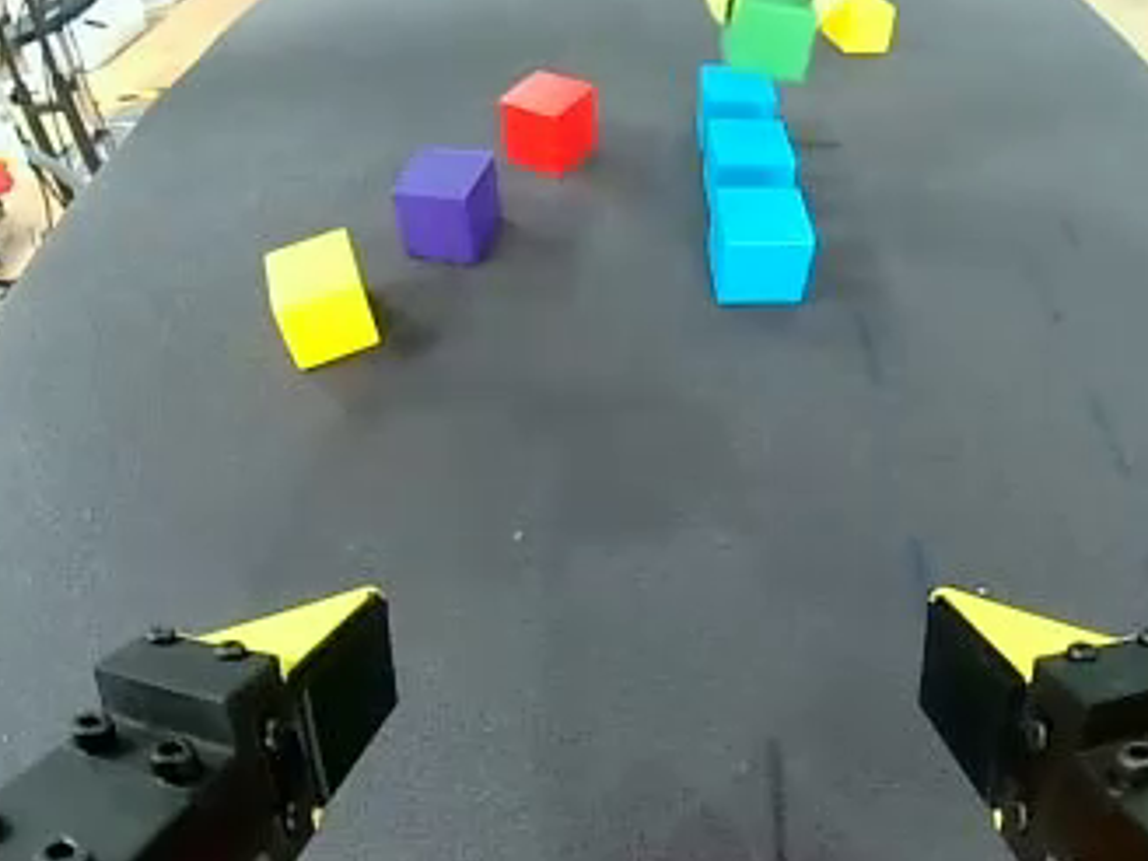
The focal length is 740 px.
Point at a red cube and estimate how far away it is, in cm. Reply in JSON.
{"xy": [547, 113], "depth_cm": 28.2}
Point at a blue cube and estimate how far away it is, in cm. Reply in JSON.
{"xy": [757, 225], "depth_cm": 24.2}
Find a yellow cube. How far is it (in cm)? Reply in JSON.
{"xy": [316, 281], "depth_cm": 21.2}
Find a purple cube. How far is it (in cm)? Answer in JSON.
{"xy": [446, 190], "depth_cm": 24.4}
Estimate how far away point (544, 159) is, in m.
0.30
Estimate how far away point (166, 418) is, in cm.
20.9
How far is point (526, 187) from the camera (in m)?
0.30
